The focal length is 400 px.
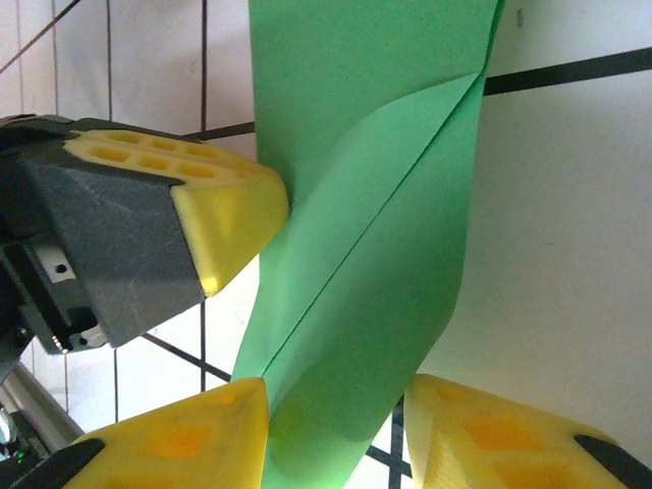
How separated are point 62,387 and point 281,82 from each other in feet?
1.070

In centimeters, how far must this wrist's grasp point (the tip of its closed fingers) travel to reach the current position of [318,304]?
3.2

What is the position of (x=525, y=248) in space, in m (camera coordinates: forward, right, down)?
(0.088, 0.044, 0.000)

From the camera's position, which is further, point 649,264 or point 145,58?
point 145,58

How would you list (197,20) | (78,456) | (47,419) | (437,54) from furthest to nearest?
(47,419)
(197,20)
(437,54)
(78,456)

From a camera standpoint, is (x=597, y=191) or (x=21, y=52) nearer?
(x=597, y=191)

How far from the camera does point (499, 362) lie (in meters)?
0.093

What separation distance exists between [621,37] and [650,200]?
31mm

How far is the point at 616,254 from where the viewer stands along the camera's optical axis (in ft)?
0.253

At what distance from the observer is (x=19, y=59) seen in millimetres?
360

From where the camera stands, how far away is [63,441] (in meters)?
0.310

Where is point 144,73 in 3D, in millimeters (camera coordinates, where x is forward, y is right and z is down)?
(202, -92, -89)

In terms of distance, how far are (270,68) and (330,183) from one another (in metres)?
0.051

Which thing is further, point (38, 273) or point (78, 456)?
point (38, 273)

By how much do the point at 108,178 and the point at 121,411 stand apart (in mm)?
203

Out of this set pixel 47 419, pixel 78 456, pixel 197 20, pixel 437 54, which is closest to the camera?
pixel 78 456

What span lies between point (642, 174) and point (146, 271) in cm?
11.5

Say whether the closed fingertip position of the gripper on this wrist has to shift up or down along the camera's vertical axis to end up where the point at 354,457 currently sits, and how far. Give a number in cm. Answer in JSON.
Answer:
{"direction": "down", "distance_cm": 2.4}

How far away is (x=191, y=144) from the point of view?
0.136 m

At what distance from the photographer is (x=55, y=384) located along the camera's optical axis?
342 mm

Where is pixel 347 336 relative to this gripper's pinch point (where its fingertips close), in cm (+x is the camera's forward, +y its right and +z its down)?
(1.8, 0.4, -1.0)

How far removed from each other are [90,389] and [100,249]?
23.3cm

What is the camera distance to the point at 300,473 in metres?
0.111

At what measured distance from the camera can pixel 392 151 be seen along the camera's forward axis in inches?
4.07

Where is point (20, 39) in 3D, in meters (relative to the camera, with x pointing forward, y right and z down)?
(0.354, -0.270, -0.186)

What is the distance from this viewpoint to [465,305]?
98 mm

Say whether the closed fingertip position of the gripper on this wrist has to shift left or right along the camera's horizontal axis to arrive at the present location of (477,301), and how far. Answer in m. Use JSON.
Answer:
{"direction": "right", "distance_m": 0.034}
